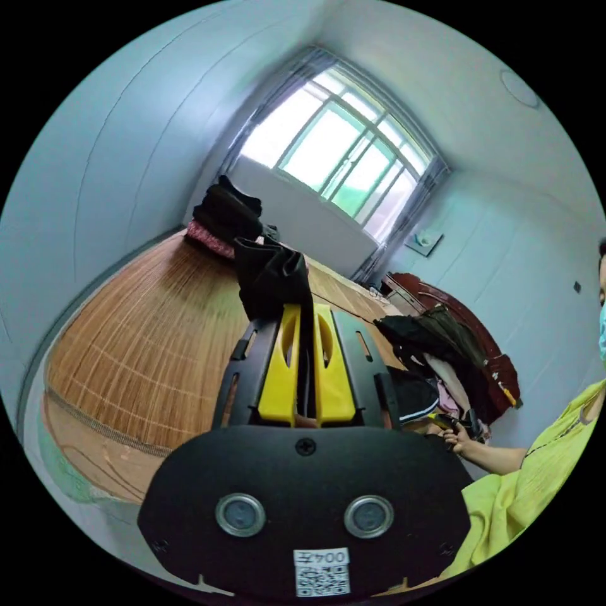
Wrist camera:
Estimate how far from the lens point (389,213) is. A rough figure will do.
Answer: Estimated at 2.92 meters.
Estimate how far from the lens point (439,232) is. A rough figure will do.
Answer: Estimated at 2.39 meters.
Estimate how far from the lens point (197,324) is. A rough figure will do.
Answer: Estimated at 0.41 meters.
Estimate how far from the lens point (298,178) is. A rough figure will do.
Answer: Estimated at 2.31 meters.
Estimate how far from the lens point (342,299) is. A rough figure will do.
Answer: Estimated at 1.37 meters.
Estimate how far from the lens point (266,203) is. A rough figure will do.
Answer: Estimated at 2.30 meters.
